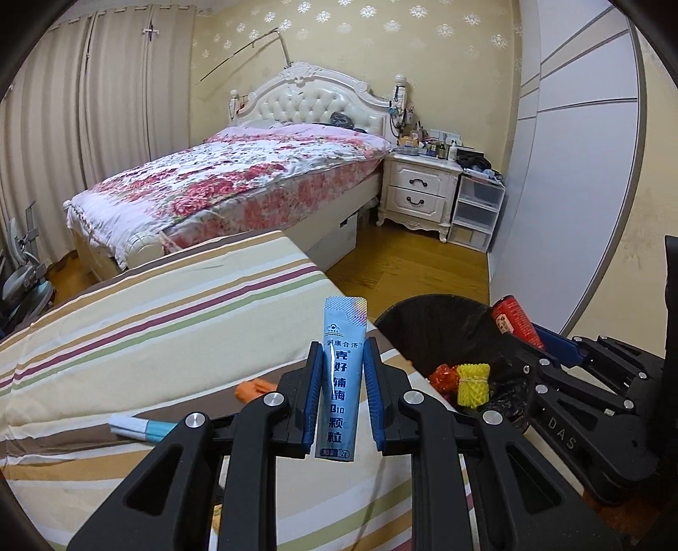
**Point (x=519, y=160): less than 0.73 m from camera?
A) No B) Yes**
A) No

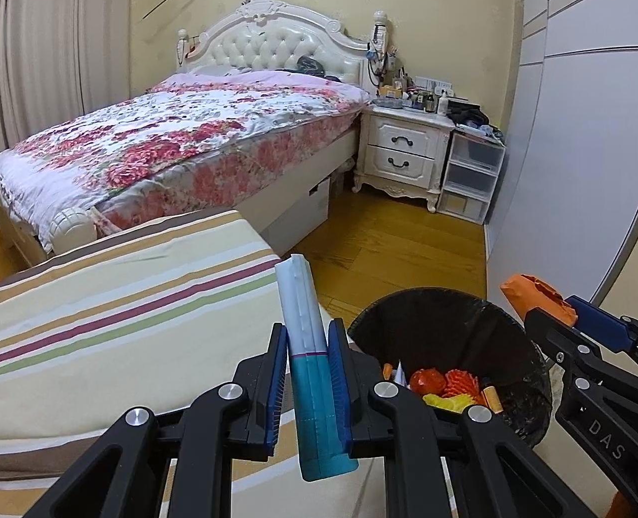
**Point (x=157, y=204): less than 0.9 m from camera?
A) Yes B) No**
A) Yes

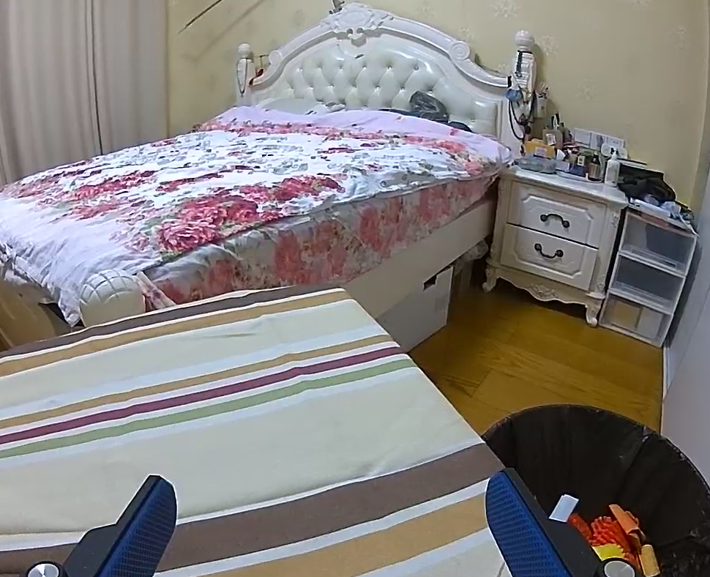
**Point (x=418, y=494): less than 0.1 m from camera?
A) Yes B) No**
B) No

